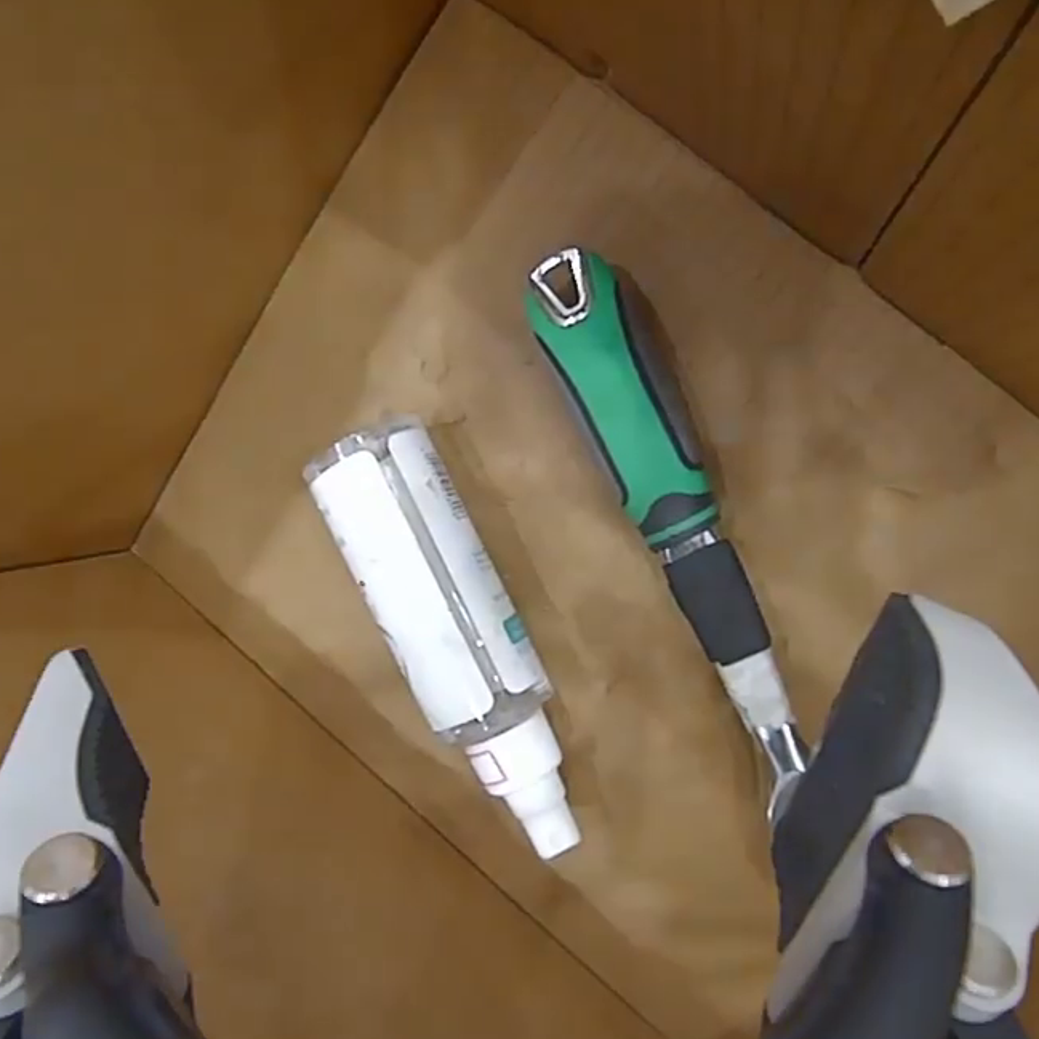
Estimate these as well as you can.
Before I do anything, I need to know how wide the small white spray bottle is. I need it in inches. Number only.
1.4
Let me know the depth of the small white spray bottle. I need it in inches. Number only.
8.6
